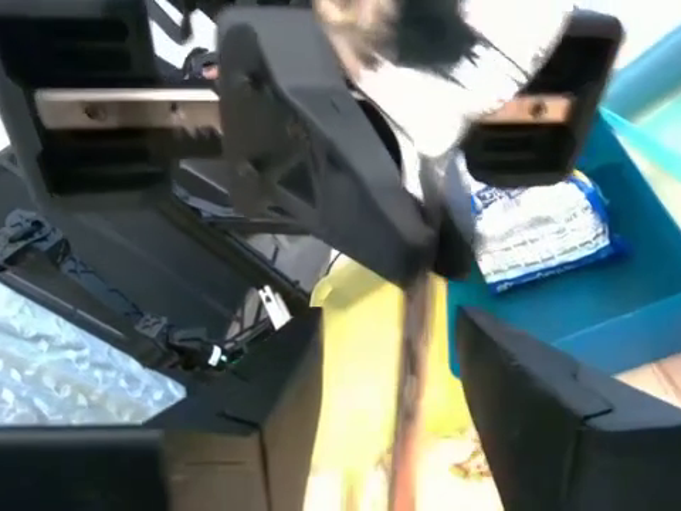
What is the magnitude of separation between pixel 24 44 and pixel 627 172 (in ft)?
1.404

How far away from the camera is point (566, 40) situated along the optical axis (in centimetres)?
14.8

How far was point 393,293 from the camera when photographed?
2.011 ft

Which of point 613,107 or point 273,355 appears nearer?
point 273,355

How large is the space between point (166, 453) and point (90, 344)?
2.937 meters

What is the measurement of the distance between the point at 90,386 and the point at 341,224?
2.673m

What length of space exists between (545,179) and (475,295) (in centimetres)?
29.4

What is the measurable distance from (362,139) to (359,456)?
17.29 inches

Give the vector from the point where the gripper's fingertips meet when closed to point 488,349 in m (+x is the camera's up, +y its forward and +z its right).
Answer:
(-0.001, -0.017, 0.016)

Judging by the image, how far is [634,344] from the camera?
299mm

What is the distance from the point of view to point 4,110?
0.121m

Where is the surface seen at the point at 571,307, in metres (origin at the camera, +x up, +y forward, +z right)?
(-0.045, 0.395, 0.201)

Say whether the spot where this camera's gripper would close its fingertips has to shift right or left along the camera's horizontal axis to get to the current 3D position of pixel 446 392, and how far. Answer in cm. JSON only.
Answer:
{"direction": "right", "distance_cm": 7.2}

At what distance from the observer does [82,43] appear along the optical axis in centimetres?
12.6

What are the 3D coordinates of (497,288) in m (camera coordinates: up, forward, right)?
(-0.033, 0.451, 0.155)

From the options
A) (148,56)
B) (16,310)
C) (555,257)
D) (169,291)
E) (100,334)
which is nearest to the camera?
(148,56)

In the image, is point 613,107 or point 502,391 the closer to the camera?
point 502,391

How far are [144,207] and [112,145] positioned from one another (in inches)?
0.86

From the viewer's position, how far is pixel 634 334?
11.47 inches

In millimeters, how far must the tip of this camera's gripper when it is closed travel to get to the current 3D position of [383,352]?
455

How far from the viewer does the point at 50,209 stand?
0.447 ft

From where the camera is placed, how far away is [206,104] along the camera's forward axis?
136mm

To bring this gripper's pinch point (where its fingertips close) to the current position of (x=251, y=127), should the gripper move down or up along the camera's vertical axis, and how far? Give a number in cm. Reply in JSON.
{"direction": "up", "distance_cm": 5.3}

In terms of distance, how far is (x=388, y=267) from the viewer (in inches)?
3.57

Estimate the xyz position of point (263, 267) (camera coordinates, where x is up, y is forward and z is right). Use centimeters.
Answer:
(-1.7, 64.8, -10.7)

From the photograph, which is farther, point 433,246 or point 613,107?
point 613,107

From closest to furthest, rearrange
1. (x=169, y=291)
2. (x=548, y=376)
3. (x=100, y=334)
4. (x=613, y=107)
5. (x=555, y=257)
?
(x=548, y=376) < (x=555, y=257) < (x=613, y=107) < (x=100, y=334) < (x=169, y=291)
